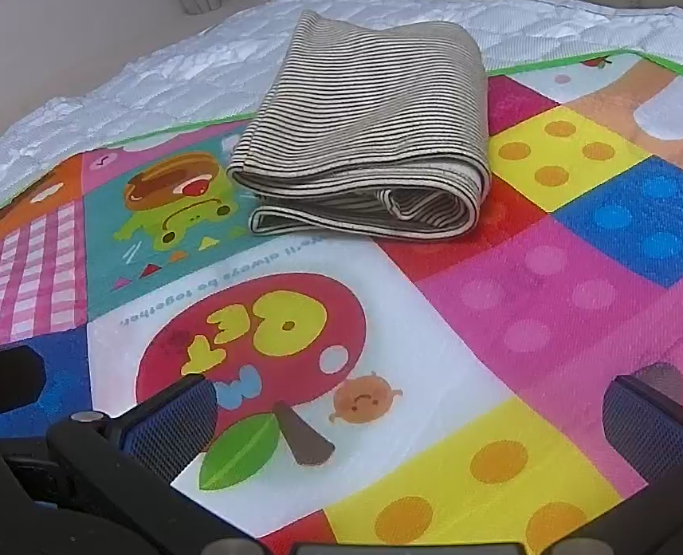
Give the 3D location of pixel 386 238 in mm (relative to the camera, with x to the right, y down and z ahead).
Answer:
(27, -23, 358)

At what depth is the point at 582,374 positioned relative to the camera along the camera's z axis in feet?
0.811

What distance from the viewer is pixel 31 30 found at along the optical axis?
1.721m

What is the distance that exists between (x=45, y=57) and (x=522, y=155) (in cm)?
190.5

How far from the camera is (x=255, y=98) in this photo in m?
0.602

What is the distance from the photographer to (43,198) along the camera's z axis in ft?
1.757

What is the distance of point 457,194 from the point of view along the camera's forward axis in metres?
0.302

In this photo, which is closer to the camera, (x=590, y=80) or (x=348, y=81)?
(x=348, y=81)

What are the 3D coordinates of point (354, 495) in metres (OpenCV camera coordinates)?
(0.004, 0.086, 0.230)

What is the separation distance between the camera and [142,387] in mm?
306

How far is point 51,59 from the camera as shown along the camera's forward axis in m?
1.801

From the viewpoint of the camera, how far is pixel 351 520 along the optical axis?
0.221 m

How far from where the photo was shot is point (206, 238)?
1.335ft

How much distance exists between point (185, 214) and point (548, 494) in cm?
32.8

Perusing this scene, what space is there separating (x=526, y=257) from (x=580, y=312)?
5.3cm

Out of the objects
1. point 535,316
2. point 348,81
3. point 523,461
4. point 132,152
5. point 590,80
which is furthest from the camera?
point 132,152

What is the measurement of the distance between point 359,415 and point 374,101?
0.171 m

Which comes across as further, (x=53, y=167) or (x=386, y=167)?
(x=53, y=167)

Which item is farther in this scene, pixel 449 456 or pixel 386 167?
pixel 386 167

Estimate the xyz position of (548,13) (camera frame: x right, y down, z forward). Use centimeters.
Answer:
(23.4, -30.5, 63.0)

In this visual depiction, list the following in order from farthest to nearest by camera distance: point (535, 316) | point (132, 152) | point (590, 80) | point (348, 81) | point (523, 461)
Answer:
point (132, 152) → point (590, 80) → point (348, 81) → point (535, 316) → point (523, 461)

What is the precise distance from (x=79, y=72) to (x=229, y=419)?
197.6 centimetres

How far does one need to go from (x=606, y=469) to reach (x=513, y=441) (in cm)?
4.0
